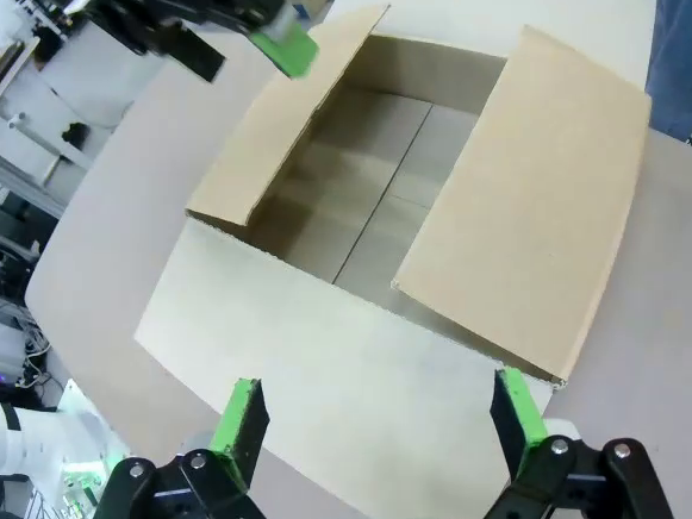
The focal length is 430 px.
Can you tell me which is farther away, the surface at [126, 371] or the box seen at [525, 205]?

surface at [126, 371]

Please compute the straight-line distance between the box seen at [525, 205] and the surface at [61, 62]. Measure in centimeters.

444.2

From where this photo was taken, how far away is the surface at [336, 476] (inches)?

10.6

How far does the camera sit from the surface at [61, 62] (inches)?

124.6

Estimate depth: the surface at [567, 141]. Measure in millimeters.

262

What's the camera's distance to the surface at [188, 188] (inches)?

21.7

